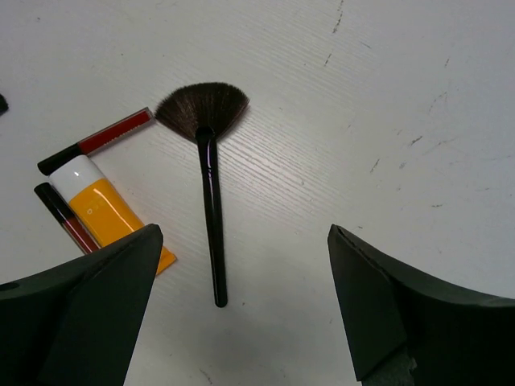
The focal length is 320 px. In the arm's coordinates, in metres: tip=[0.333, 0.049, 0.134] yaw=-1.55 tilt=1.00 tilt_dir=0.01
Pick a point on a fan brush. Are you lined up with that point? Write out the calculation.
Fan brush: pixel (199, 112)
Going straight down, the gripper lands at: (247, 232)
Error right in the image ≈ -0.042 m
Error up in the image ≈ 0.099 m
Image right, in the arm's axes = (cos(yaw), sin(yaw)) = (cos(-1.55), sin(-1.55)) = (0.021, -1.000)
Image up, in the arm's axes = (-sin(yaw), cos(yaw)) = (1.000, 0.021)
Move = error right · image right + error up · image up = -0.042 · (0.021, -1.000) + 0.099 · (1.000, 0.021) = (0.098, 0.044) m
Target = tip + move = (0.333, 0.049) + (0.098, 0.044) = (0.431, 0.093) m
Distance to move = √(0.098² + 0.044²) = 0.107 m
Lined up (within 0.02 m)? 0.107 ≥ 0.02, so no
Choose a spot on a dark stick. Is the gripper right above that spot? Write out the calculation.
Dark stick: pixel (206, 141)
Going straight down, the gripper lands at: (247, 232)
Error right in the image ≈ -0.035 m
Error up in the image ≈ 0.076 m
Image right, in the arm's axes = (cos(yaw), sin(yaw)) = (cos(-1.55), sin(-1.55)) = (0.021, -1.000)
Image up, in the arm's axes = (-sin(yaw), cos(yaw)) = (1.000, 0.021)
Move = error right · image right + error up · image up = -0.035 · (0.021, -1.000) + 0.076 · (1.000, 0.021) = (0.075, 0.037) m
Target = tip + move = (0.333, 0.049) + (0.075, 0.037) = (0.408, 0.086) m
Distance to move = √(0.075² + 0.037²) = 0.084 m
Lined up (within 0.02 m)? 0.084 ≥ 0.02, so no
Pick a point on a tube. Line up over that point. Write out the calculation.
Tube: pixel (79, 181)
Going straight down, the gripper lands at: (247, 232)
Error right in the image ≈ -0.135 m
Error up in the image ≈ 0.039 m
Image right, in the arm's axes = (cos(yaw), sin(yaw)) = (cos(-1.55), sin(-1.55)) = (0.021, -1.000)
Image up, in the arm's axes = (-sin(yaw), cos(yaw)) = (1.000, 0.021)
Move = error right · image right + error up · image up = -0.135 · (0.021, -1.000) + 0.039 · (1.000, 0.021) = (0.036, 0.136) m
Target = tip + move = (0.333, 0.049) + (0.036, 0.136) = (0.369, 0.185) m
Distance to move = √(0.036² + 0.136²) = 0.141 m
Lined up before the move (within 0.02 m)? 0.141 ≥ 0.02, so no
